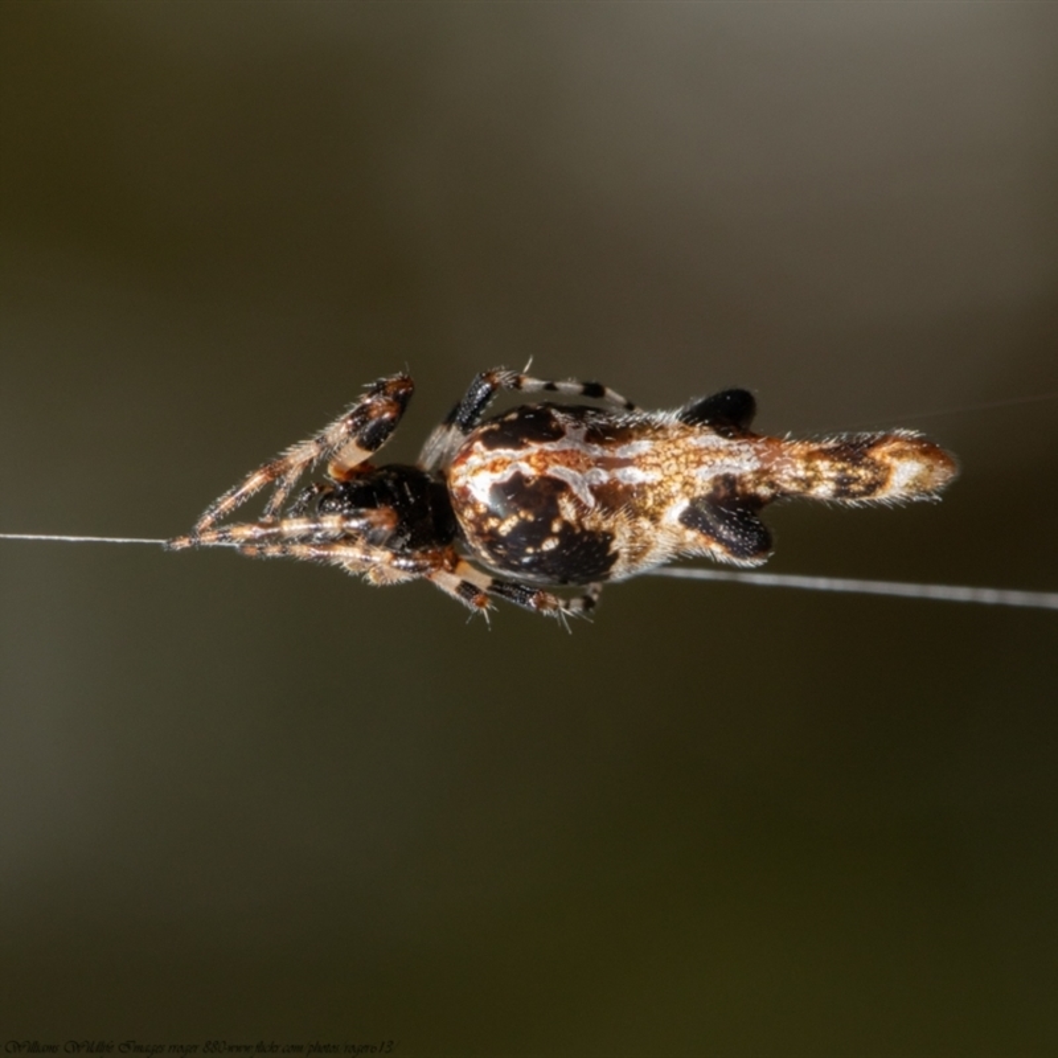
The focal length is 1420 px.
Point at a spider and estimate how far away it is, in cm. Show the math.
Location: (553, 489)
Edges: (172, 542), (955, 468)
Apparent size = √((955 - 172)² + (542 - 468)²) = 786 px
Physical size ≈ 1.5 cm
Distance = focal length × physical size / apparent size = 1420 × 1.5 / 786 = 2.7 cm
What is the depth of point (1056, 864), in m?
0.036
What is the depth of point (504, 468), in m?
0.027
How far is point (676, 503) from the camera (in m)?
0.027
